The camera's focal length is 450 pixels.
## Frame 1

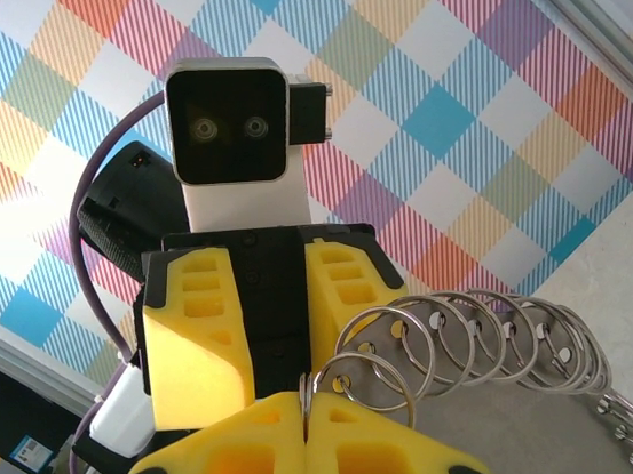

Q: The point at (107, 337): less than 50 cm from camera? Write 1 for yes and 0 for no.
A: 0
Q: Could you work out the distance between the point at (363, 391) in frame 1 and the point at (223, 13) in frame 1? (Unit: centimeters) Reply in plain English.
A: The distance is about 69.2 cm.
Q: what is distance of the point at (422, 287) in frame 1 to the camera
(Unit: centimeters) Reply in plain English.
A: It's 80.3 cm away.
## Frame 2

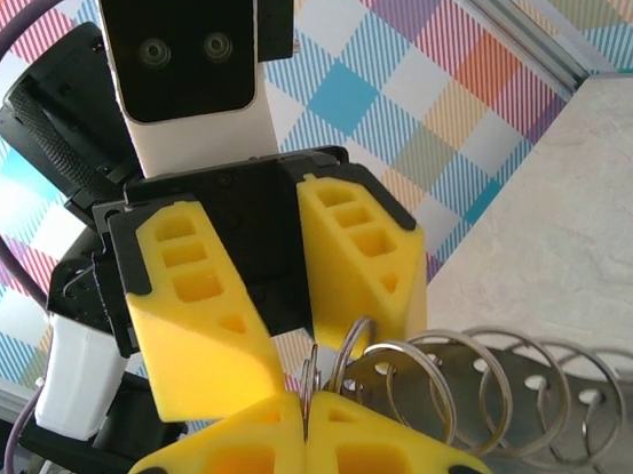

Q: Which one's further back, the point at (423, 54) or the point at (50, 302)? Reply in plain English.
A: My answer is the point at (423, 54).
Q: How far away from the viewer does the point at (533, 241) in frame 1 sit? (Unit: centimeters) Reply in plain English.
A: It's about 79.6 cm away.
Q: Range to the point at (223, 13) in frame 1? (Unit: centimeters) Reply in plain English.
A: That's 67.0 cm.
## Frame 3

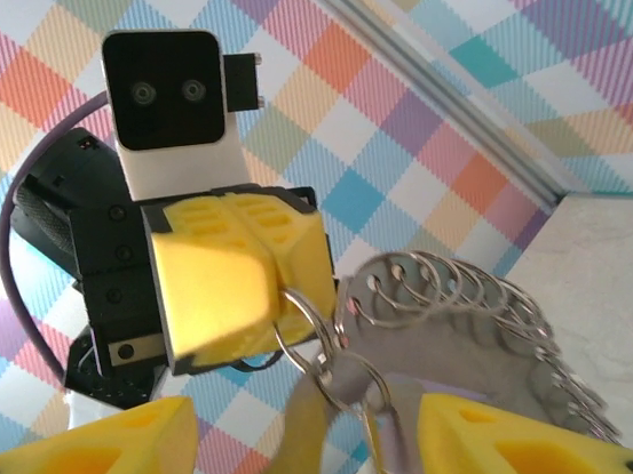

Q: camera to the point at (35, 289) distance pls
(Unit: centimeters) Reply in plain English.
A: I'd estimate 71.8 cm.
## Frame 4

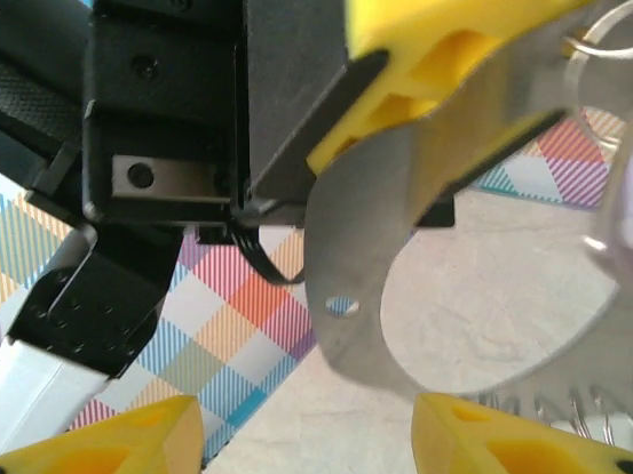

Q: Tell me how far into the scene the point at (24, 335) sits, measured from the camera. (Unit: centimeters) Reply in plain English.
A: About 19.7 cm from the camera.
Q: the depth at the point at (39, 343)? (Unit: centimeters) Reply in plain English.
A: Its depth is about 20.0 cm.
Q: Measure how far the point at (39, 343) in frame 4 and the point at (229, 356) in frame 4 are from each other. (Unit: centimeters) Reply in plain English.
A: Roughly 63.7 cm in a straight line.
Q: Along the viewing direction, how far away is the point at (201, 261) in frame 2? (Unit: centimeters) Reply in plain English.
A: I'd estimate 10.9 cm.
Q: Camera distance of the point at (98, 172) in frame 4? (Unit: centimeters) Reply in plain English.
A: Looks like 9.4 cm.
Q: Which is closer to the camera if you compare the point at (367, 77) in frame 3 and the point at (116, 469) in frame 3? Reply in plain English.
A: The point at (116, 469) in frame 3, by the look of it.
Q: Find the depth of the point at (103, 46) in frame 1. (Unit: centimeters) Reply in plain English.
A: It's 66.9 cm away.
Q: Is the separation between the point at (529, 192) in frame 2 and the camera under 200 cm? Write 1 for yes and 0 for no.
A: 1
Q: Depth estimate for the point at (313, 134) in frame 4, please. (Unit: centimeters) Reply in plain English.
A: I'd estimate 7.0 cm.
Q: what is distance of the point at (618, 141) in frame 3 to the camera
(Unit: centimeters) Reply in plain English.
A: Approximately 63.5 cm.
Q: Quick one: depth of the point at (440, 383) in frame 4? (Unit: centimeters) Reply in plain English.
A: Approximately 60.6 cm.
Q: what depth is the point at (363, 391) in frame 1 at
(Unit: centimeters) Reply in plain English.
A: 10.4 cm.
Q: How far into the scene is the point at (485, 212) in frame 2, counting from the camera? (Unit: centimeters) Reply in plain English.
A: The depth is 76.4 cm.
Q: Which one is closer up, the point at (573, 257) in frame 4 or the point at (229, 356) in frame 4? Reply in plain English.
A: The point at (573, 257) in frame 4 is nearer.
